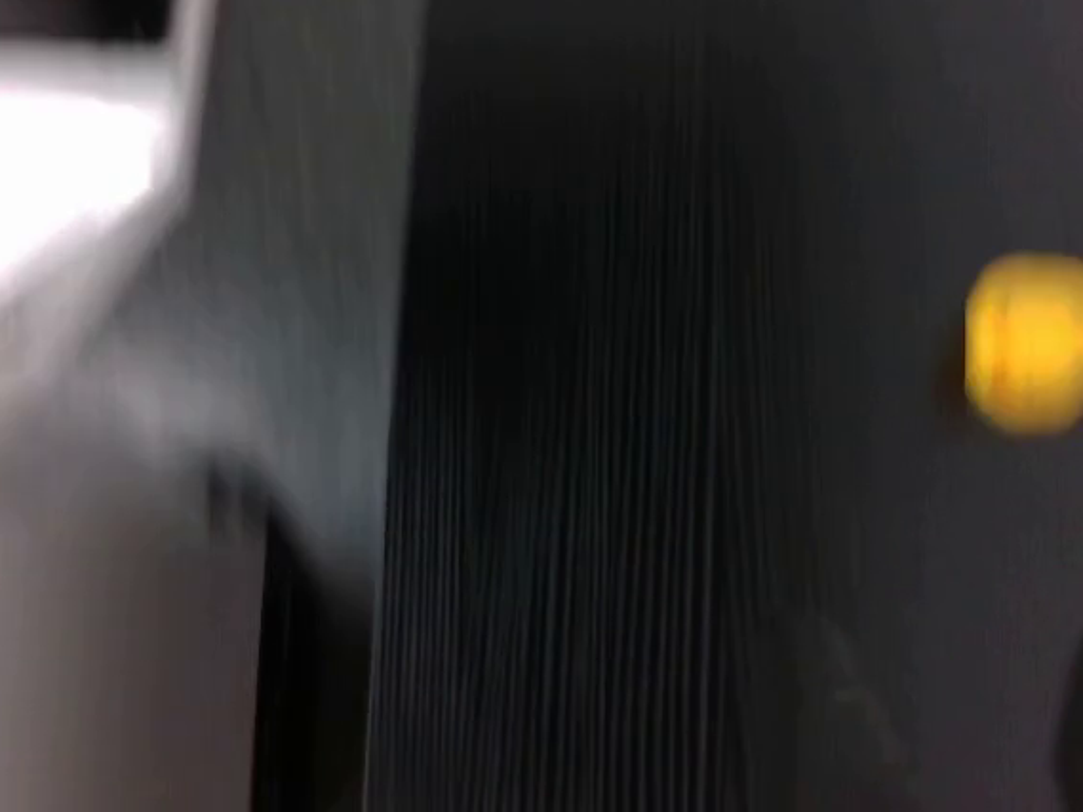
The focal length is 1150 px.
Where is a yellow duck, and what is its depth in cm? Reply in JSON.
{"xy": [1032, 343], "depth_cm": 46.5}
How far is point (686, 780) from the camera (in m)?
0.418
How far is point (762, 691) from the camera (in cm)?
43.2
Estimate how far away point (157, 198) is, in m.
0.486
